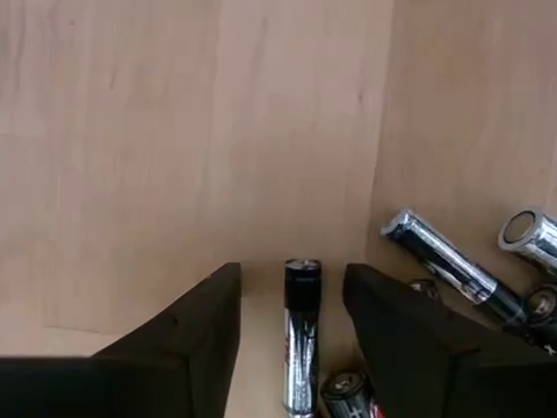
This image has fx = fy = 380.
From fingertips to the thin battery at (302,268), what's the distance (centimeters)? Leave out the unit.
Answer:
1.4
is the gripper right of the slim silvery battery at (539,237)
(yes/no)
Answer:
no
